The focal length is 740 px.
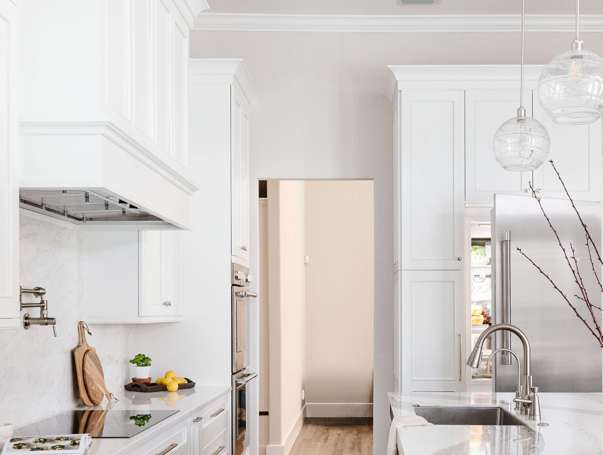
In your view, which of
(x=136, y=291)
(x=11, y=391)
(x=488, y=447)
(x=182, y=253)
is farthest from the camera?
(x=182, y=253)

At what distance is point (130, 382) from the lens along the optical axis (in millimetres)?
4294

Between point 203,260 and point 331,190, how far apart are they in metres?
3.70

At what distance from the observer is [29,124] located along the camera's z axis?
235 centimetres

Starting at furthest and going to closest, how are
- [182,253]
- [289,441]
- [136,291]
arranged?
[289,441] → [182,253] → [136,291]

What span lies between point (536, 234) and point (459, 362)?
928 millimetres

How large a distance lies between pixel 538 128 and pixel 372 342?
5075mm

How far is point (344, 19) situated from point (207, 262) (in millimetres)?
2068

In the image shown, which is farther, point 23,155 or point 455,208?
point 455,208

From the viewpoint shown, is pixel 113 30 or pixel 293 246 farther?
pixel 293 246

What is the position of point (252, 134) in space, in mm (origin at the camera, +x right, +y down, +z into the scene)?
(-342, -656, 5378)

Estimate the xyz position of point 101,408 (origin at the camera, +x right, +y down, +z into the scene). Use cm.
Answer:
(-92, 84, 347)

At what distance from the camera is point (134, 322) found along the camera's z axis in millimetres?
3856

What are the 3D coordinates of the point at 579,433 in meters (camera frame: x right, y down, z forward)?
(0.93, 0.69, 2.38)

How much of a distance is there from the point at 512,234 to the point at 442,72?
117 centimetres

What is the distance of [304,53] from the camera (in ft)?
17.7

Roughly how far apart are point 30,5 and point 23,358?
4.46 feet

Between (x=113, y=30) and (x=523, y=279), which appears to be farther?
(x=523, y=279)

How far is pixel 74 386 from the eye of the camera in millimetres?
3513

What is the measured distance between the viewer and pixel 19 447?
2237mm

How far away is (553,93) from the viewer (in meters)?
2.59

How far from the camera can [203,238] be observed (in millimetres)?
4558

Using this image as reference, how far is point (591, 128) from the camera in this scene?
184 inches
